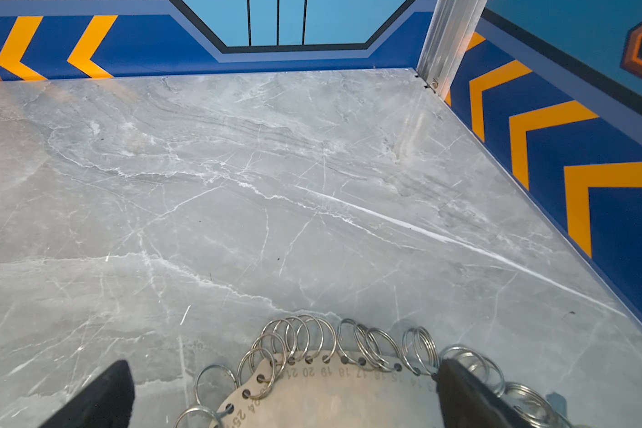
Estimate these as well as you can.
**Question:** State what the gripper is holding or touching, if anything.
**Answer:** The dark gripper fingers are at the numbered plate with metal rings, but it isn't clear whether they are gripping it.

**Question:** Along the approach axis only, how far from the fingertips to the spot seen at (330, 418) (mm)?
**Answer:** 29

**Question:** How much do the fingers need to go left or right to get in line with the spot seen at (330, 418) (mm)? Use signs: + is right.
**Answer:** +25

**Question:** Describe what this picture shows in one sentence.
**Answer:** A pale, numbered plate with many metal rings threaded through holes along its curved edge sits at the bottom of a grey marble-patterned surface, with blue panels bearing orange chevrons behind it.

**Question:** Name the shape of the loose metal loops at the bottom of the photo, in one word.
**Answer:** Round

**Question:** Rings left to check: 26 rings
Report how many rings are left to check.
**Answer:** There are 26 rings left to check.

